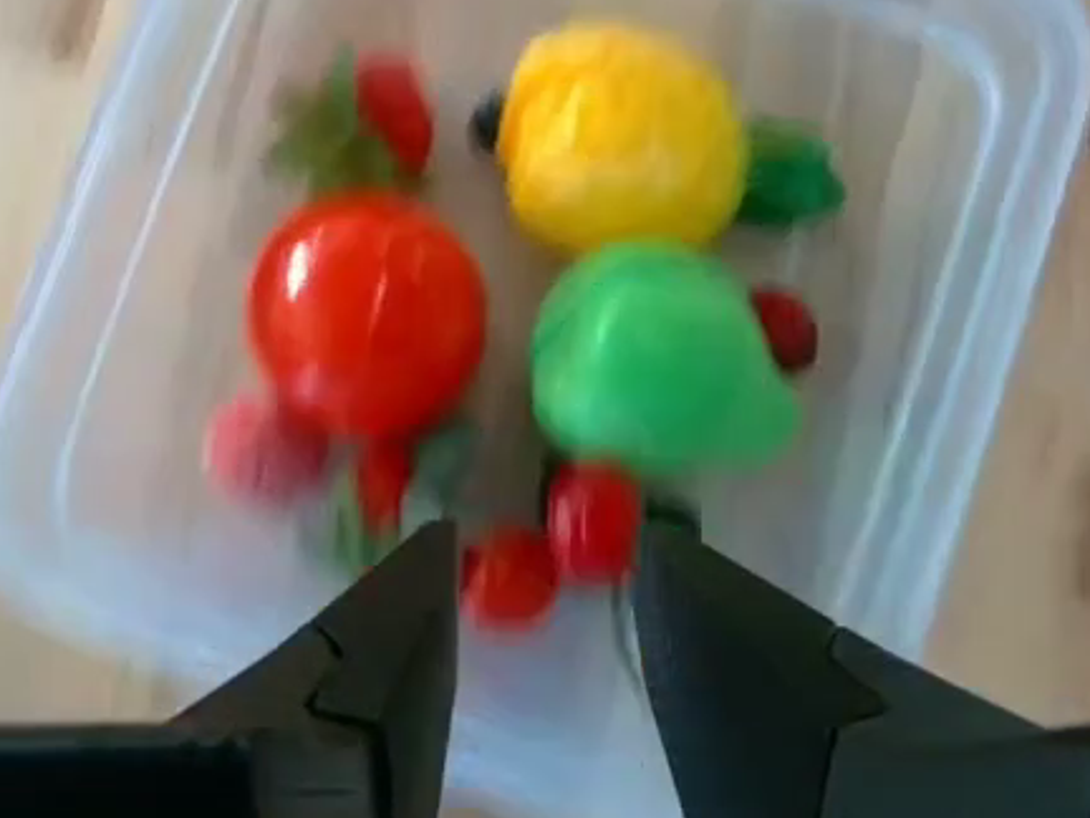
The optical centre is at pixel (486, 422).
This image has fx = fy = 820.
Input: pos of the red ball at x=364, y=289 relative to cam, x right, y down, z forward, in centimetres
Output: [-2.5, -2.8, 17.0]
